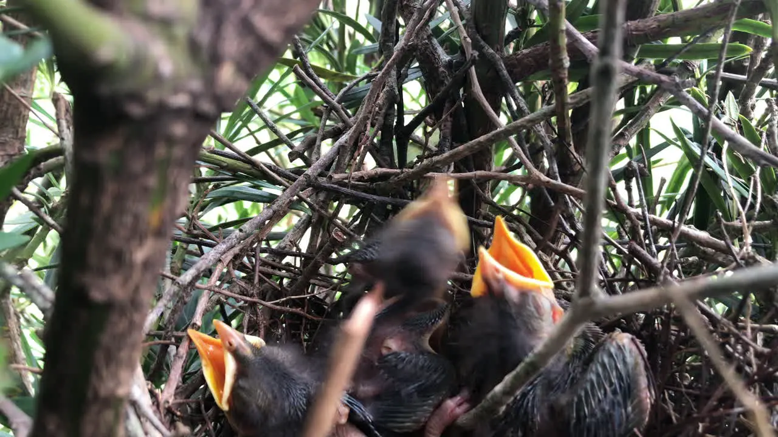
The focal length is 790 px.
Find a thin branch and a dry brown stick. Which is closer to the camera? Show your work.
Thin branch: at (36, 210), depth ≈ 38.4 cm
Dry brown stick: at (496, 135), depth ≈ 45.0 cm
Depths: 38.4 < 45.0
Closer: thin branch
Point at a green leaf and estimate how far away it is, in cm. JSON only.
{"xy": [691, 51], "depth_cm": 50.1}
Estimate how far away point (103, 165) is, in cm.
23.3
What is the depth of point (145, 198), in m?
0.238
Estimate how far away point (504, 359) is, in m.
0.448
